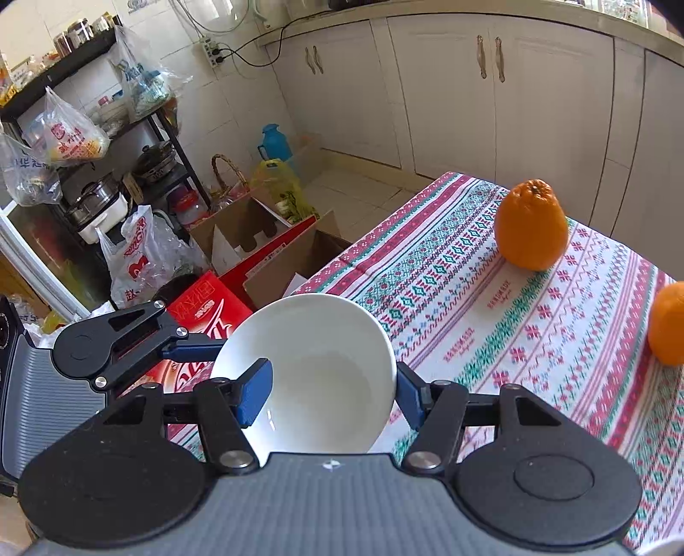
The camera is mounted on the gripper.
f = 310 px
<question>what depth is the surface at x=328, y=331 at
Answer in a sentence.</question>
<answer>By my estimate, the surface at x=328, y=331 is 17.2 cm from the camera.</answer>
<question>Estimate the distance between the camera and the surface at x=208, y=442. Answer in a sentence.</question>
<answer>The estimated depth of the surface at x=208, y=442 from the camera is 6.1 cm.</answer>
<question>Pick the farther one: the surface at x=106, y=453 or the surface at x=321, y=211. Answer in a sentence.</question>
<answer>Out of the surface at x=106, y=453 and the surface at x=321, y=211, the one further from the camera is the surface at x=321, y=211.</answer>
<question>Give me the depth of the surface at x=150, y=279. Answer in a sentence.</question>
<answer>In camera coordinates, the surface at x=150, y=279 has a depth of 100.1 cm.</answer>
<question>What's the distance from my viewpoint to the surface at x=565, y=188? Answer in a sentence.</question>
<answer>The camera is separated from the surface at x=565, y=188 by 74.6 cm.</answer>
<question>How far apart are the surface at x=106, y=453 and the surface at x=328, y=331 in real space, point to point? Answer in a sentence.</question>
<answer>In the real scene, the surface at x=106, y=453 and the surface at x=328, y=331 are separated by 13.3 cm, point to point.</answer>
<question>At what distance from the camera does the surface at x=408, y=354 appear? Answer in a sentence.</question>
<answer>The surface at x=408, y=354 is at a depth of 27.0 cm.</answer>
